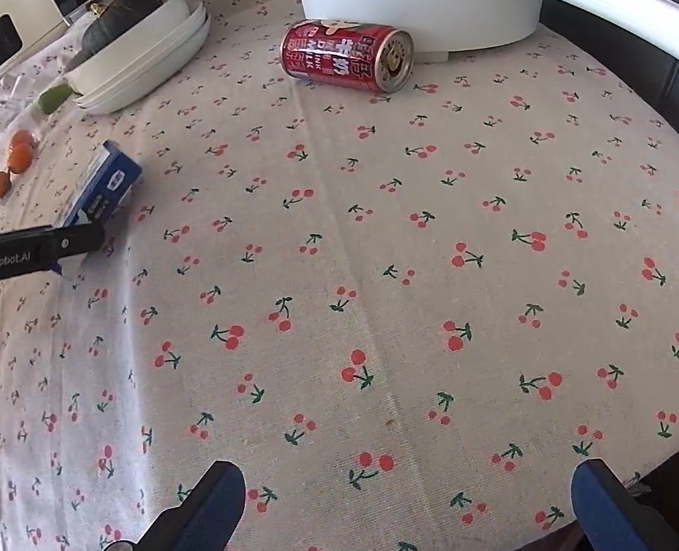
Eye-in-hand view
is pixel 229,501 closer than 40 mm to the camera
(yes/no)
No

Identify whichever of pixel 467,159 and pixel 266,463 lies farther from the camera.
pixel 467,159

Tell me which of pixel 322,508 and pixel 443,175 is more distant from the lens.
pixel 443,175

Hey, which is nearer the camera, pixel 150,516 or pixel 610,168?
pixel 150,516

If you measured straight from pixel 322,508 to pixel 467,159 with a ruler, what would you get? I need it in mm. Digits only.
196

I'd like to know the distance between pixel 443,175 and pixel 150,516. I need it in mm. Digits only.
228

